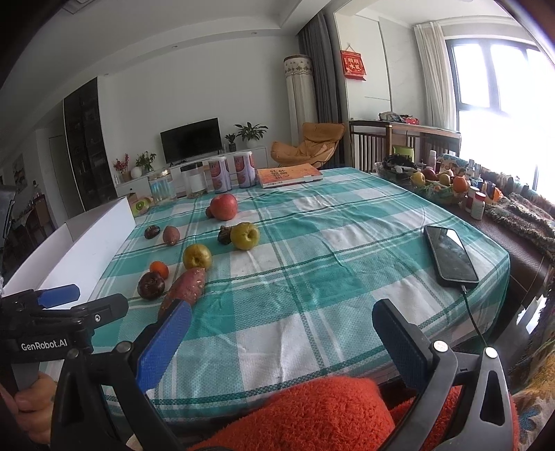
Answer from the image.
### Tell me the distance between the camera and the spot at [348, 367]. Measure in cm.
17.3

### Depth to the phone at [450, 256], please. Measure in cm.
26.5

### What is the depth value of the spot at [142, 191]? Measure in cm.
259.7

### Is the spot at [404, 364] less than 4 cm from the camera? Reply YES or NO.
NO

